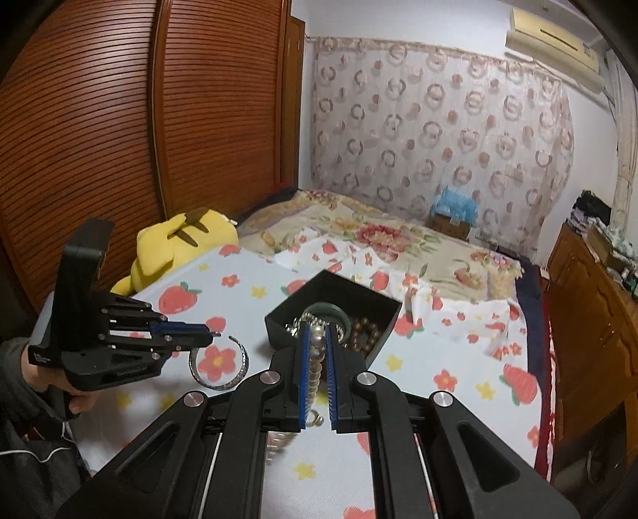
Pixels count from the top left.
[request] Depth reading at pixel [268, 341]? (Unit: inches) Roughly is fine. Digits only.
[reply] 13
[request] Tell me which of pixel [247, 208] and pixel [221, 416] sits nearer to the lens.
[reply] pixel [221, 416]
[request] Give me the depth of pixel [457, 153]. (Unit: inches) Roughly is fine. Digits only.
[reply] 61
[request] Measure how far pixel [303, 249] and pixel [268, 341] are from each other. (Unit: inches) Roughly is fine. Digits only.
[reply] 25
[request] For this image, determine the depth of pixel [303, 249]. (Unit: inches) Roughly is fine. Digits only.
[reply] 37
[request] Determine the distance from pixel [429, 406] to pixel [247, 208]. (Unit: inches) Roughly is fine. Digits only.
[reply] 51
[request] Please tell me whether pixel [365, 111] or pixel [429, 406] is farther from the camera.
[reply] pixel [365, 111]
